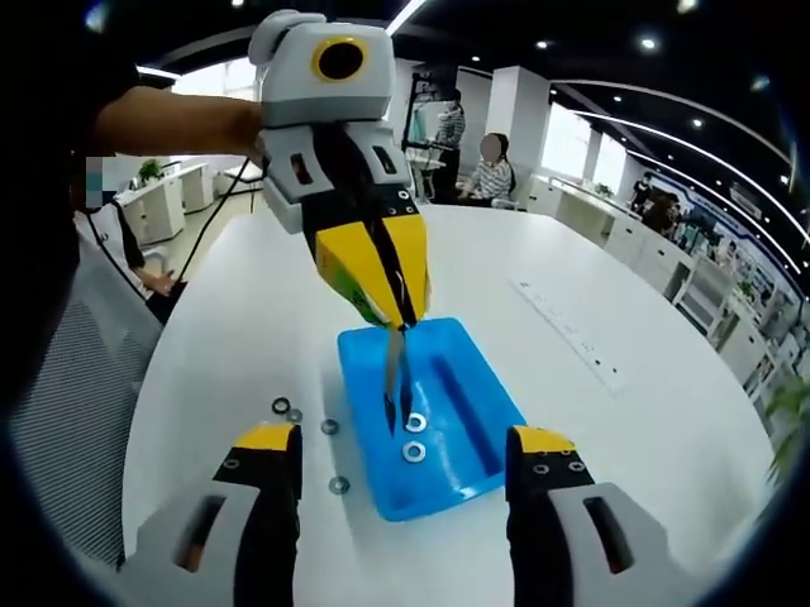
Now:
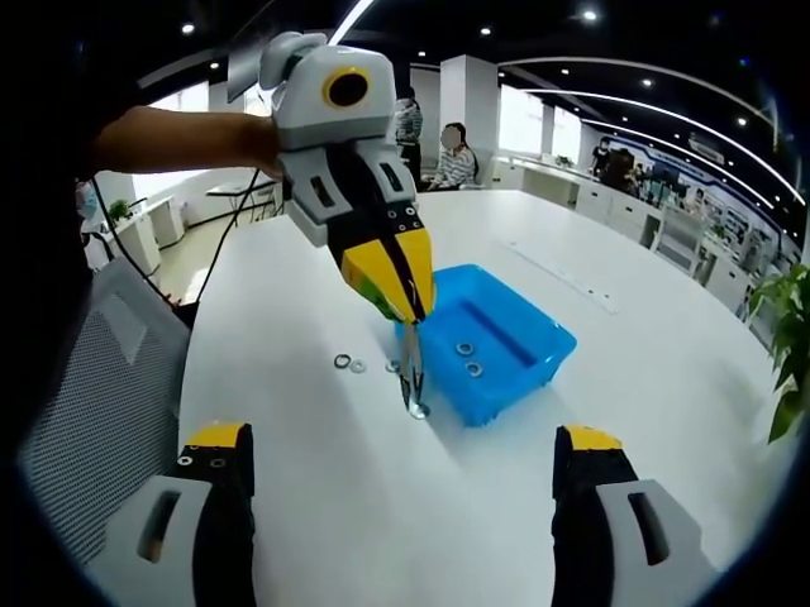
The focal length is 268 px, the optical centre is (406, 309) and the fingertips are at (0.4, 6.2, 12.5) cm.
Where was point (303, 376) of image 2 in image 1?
[249, 407]
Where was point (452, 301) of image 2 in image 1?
[423, 357]
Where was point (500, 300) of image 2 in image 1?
[473, 370]
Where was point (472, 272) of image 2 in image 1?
[451, 329]
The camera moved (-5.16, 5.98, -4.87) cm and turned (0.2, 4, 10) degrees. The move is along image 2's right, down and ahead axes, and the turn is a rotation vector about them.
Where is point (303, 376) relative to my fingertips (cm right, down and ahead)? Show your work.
In image 1: (249, 407)
Lens distortion: too large to triangulate
Depth ≈ 24.6 cm
Right of the camera ≈ -10.2 cm
Down from the camera ≈ 6.6 cm
Offset = (right, down, depth) − fingertips = (-10.2, 6.6, 24.6) − (0.4, 6.2, 12.5) = (-10.6, 0.4, 12.1) cm
Would closing now pinch that exact spot? no
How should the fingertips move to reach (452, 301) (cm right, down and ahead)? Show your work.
In image 1: (423, 357)
Lens distortion: small
Corrected for the turn = (423, 357) rotated by (-0.2, -4, -10) degrees = (413, 356)
Parallax in y = 356 − 301 = 55 px
Pixels from centre = 356 − 309 = 47 px
Depth = (focal length × move down − pixels from centre × move ahead) ÷ parallax = (268 × 5.98 − 47 × (-4.87)) ÷ 55 = (1602.64 − (-228.89)) ÷ 55 = 1831.53 ÷ 55 = 33.3 cm
Right of the camera = (x − centre x) × depth ÷ focal length = (452 − 406) × 33.3 ÷ 268 = 5.7 cm
Down from the camera = (y − centre y) × depth ÷ focal length = (301 − 309) × 33.3 ÷ 268 = -1.0 cm
Offset = (right, down, depth) − fingertips = (5.7, -1.0, 33.3) − (0.4, 6.2, 12.5) = (5.3, -7.2, 20.8) cm
Would closing now pinch that exact spot? no
